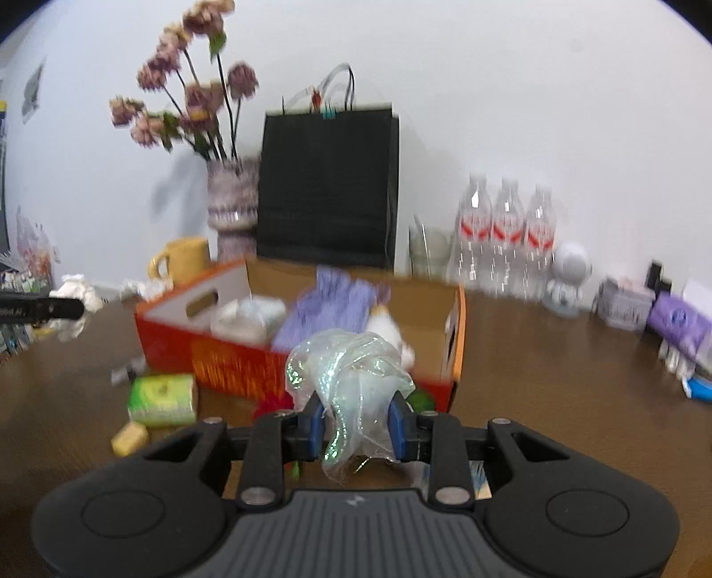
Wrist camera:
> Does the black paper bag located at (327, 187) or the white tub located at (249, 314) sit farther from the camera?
black paper bag
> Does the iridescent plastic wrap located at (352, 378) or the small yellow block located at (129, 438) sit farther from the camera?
small yellow block
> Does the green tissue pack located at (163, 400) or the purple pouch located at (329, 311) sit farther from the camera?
purple pouch
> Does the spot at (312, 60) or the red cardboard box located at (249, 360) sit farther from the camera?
spot at (312, 60)
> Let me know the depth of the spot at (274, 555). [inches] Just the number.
1.6
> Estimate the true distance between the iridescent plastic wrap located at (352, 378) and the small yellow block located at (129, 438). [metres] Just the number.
0.215
